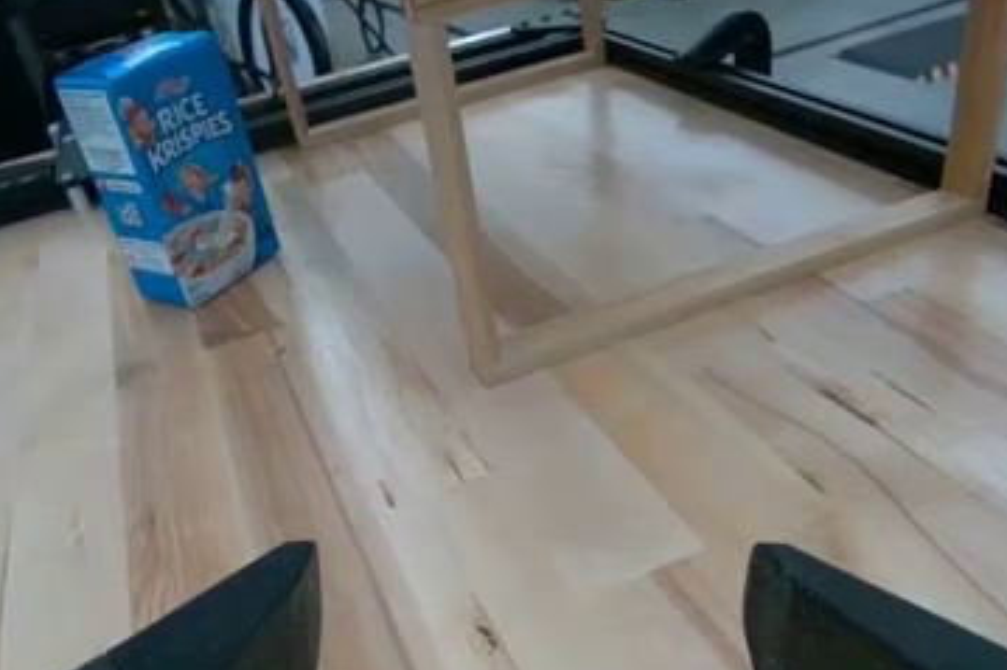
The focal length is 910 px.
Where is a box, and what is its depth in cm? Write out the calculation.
Location: (147, 99)
Edges: (129, 48), (226, 287)
Size in pixels = √((226 - 129)² + (287 - 48)²) = 258 px
True size ≈ 12.8 cm
Distance = focal length · true size / size in pixels = 910 · 12.8 / 258 = 45.1 cm
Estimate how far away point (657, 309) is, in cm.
39.2
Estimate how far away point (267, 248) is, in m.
0.52
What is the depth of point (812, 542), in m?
0.28
